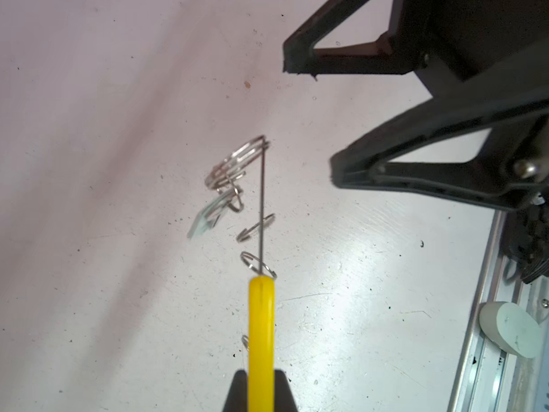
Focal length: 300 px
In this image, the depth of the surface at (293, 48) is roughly 14 cm.
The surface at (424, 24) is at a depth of 16 cm.
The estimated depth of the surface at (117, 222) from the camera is 27 cm.
